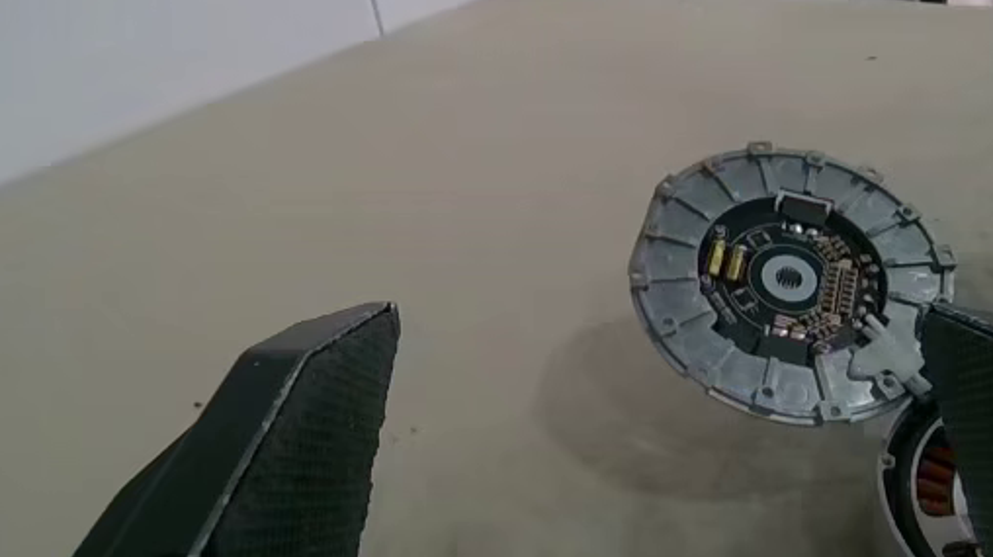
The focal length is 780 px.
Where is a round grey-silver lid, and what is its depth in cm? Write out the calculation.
Pixel: (784, 278)
Endpoints: (757, 413), (820, 155)
Size in the image = √((820 - 757)² + (413 - 155)²) = 266 px
Actual size ≈ 6.8 cm
Depth = focal length × actual size / size in the image = 780 × 6.8 / 266 = 19.9 cm
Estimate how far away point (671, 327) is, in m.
0.195
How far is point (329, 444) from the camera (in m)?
0.079
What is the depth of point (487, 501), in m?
0.209
